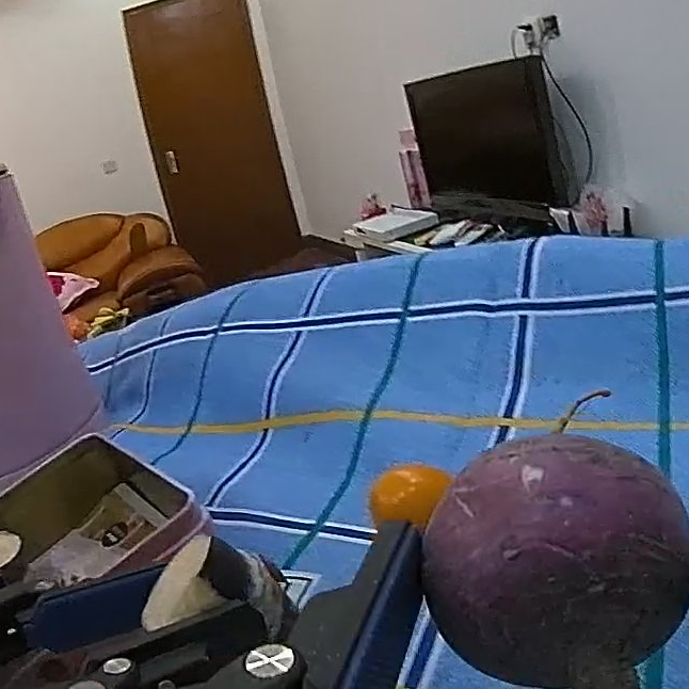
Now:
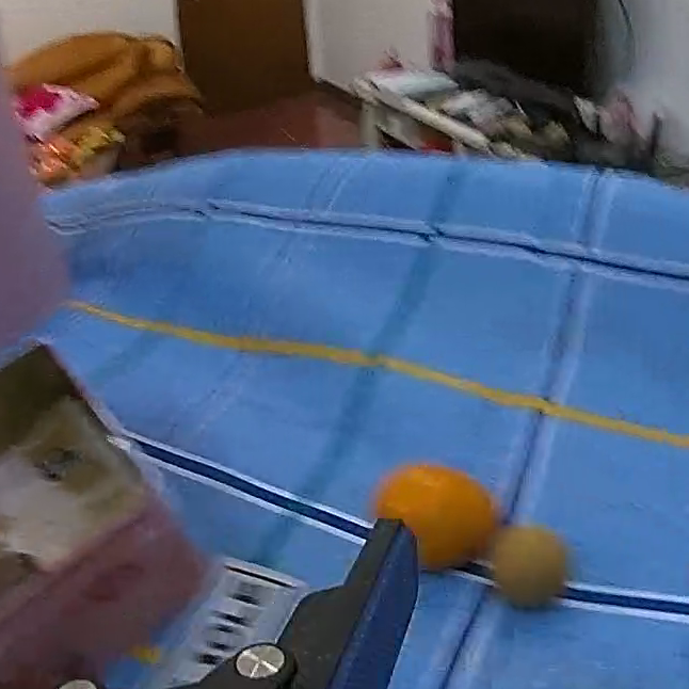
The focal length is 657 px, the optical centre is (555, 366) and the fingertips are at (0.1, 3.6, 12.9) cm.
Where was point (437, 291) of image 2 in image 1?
[409, 355]
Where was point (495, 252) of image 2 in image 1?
[452, 315]
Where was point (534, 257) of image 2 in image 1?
[485, 313]
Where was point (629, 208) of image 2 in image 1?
[557, 259]
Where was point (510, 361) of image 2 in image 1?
[473, 395]
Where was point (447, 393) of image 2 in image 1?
[426, 428]
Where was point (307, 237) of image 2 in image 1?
[301, 334]
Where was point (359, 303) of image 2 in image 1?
[348, 376]
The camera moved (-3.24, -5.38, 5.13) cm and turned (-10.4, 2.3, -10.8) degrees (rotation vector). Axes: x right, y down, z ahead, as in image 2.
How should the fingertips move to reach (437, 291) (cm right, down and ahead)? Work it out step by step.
Same point in image 1: (409, 355)
Lens distortion: small
Without the rotation = (409, 355) rotated by (10.4, -2.3, 10.8) degrees = (394, 203)
Disparity in y = 203 - 291 = -88 px
Pixels from centre = 203 - 366 = -163 px
Depth = (focal length * move down - pixels from centre * move ahead) / disparity = (657 * (-5.38) - (-163) * 5.13) / (-88) = (-3534.66 - (-836.19)) / (-88) = -2698.47 / (-88) = 30.7 cm
Right of the camera = (x - centre x) * depth / focal length = (437 - 555) * 30.7 / 657 = -5.5 cm
Down from the camera = (y - centre y) * depth / focal length = (291 - 366) * 30.7 / 657 = -3.5 cm
Offset = (right, down, depth) - fingertips = (-5.5, -3.5, 30.7) - (0.1, 3.6, 12.9) = (-5.6, -7.1, 17.8) cm
Would closing now pinch that exact spot? no
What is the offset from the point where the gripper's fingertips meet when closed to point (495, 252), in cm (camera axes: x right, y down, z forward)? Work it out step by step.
Same point in image 1: (452, 315)
Lens distortion: small
Without the rotation = (452, 315) rotated by (10.4, -2.3, 10.8) degrees = (444, 170)
Disparity in y = 170 - 252 = -82 px
Pixels from centre = 170 - 366 = -196 px
Depth = (focal length * move down - pixels from centre * move ahead) / disparity = (657 * (-5.38) - (-196) * 5.13) / (-82) = (-3534.66 - (-1005.48)) / (-82) = -2529.18 / (-82) = 30.8 cm
Right of the camera = (x - centre x) * depth / focal length = (495 - 555) * 30.8 / 657 = -2.8 cm
Down from the camera = (y - centre y) * depth / focal length = (252 - 366) * 30.8 / 657 = -5.3 cm
Offset = (right, down, depth) - fingertips = (-2.8, -5.3, 30.8) - (0.1, 3.6, 12.9) = (-2.9, -8.9, 17.9) cm
Would closing now pinch that exact spot? no
